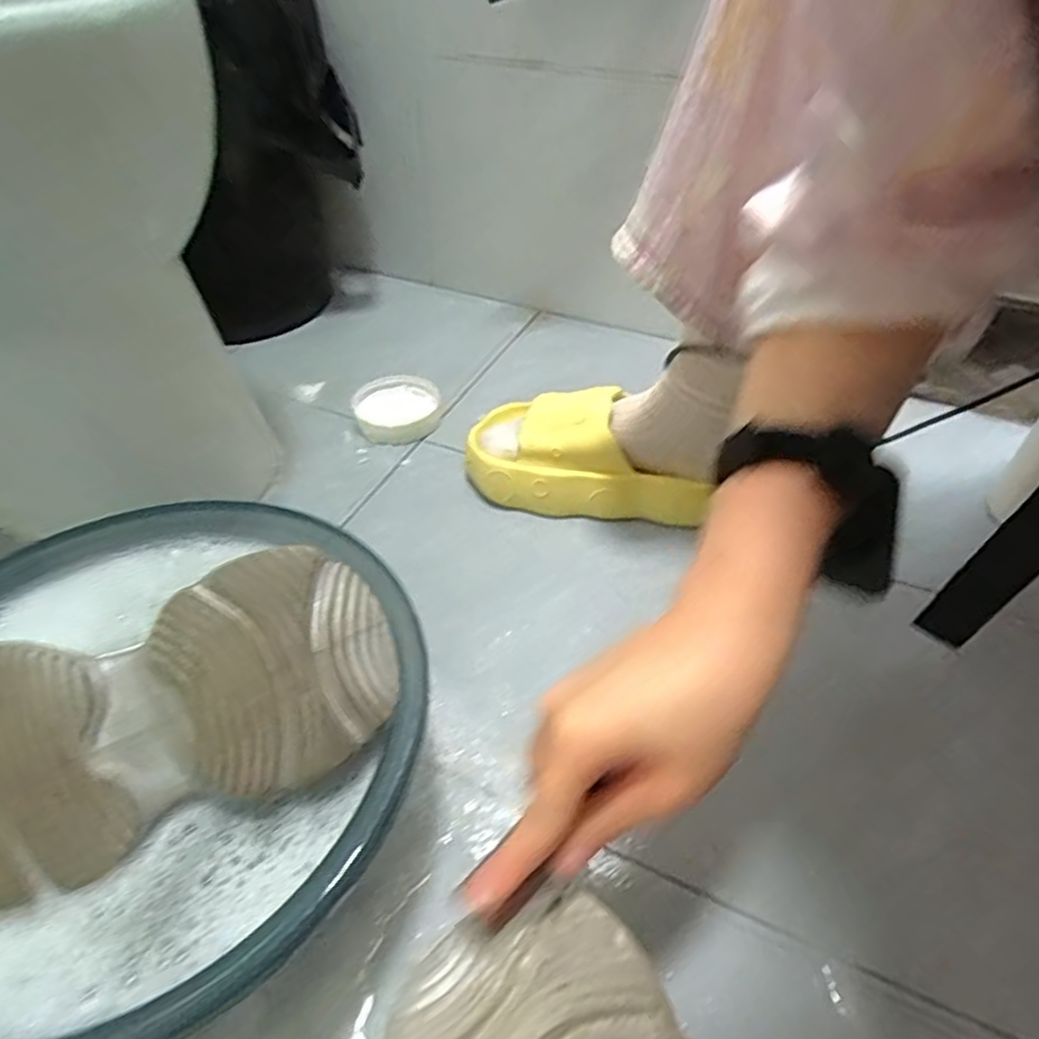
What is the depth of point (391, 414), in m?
0.701
